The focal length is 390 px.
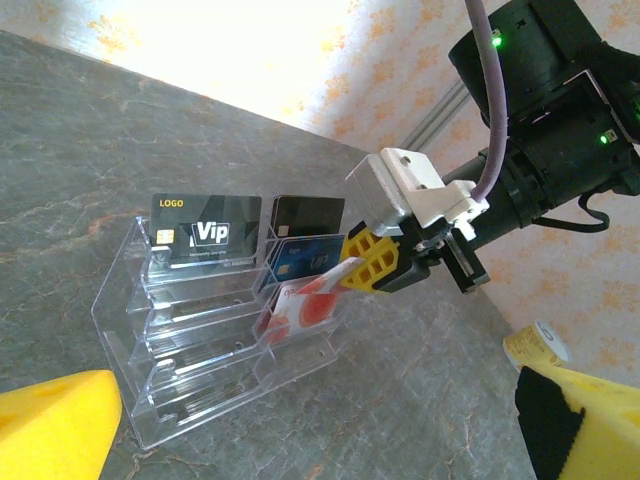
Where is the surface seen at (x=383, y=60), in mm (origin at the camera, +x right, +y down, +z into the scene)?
(122, -321, 696)

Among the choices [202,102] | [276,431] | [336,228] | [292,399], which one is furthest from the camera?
[202,102]

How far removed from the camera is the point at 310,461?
296 millimetres

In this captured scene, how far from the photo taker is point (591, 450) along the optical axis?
6.9 cm

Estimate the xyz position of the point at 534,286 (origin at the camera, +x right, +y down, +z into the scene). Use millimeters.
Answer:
(406, 84, 723)

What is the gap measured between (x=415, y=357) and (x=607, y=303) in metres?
0.41

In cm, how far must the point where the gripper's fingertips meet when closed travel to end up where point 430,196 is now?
13.3

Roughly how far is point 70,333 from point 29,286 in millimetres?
43

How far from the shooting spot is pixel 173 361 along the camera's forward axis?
0.24m

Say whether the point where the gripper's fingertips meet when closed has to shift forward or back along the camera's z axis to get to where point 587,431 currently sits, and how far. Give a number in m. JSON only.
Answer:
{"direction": "back", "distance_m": 0.024}

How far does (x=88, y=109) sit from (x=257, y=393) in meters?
0.34

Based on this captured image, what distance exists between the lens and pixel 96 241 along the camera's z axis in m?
0.31

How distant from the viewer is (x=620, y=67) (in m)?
0.21

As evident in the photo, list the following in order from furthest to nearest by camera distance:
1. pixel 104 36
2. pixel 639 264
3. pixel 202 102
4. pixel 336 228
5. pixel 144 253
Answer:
pixel 639 264 → pixel 202 102 → pixel 104 36 → pixel 336 228 → pixel 144 253

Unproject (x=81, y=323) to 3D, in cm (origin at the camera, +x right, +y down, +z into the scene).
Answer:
(-15.8, 5.6, 26.3)

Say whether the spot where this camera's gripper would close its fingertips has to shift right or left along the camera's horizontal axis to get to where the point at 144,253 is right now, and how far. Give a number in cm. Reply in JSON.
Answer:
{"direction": "left", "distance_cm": 10.0}

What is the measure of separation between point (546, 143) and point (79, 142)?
39.3 cm

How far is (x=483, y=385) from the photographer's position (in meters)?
0.51

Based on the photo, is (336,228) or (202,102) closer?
(336,228)

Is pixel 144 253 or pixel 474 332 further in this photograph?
pixel 474 332

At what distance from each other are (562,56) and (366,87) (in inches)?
21.23

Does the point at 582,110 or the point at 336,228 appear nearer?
the point at 582,110

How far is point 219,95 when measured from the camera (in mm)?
610

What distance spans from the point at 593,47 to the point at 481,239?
0.13 meters

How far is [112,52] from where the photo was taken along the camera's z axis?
0.49 m

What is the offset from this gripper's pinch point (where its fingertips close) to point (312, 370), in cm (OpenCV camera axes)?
(-0.4, 8.3, 26.3)

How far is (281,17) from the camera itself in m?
0.56
